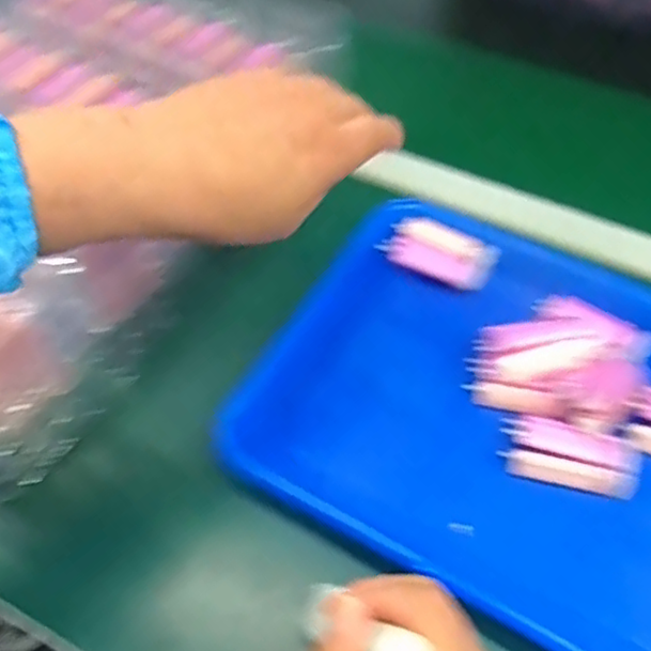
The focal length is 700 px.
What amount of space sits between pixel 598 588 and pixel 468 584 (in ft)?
0.229

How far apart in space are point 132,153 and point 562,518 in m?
0.307

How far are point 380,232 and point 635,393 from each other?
0.682ft

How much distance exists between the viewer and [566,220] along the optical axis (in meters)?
0.552

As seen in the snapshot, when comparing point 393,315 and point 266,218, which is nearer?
point 266,218

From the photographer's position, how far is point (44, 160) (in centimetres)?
27.1

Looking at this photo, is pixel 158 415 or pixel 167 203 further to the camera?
pixel 158 415

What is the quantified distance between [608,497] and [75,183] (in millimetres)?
334

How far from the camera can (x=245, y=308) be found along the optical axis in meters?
0.559

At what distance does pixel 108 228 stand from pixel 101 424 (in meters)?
0.206

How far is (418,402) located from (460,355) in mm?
48

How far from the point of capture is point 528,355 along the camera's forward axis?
44.4 centimetres

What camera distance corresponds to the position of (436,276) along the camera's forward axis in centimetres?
50.4

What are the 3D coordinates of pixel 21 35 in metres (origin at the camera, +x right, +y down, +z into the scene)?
(-0.247, -0.236, 0.578)

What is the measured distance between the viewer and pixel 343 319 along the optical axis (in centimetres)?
47.1

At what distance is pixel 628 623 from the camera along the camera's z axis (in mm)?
367

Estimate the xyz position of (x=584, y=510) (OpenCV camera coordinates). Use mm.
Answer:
(151, 108, 406)

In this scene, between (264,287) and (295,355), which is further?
(264,287)

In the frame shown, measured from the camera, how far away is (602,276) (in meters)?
0.493

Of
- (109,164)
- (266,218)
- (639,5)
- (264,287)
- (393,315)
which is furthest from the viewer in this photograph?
(639,5)

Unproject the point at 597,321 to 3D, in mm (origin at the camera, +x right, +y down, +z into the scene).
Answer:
(181, -3, 465)

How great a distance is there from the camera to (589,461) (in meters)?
0.415

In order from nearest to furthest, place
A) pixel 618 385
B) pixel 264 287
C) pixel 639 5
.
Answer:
1. pixel 618 385
2. pixel 264 287
3. pixel 639 5
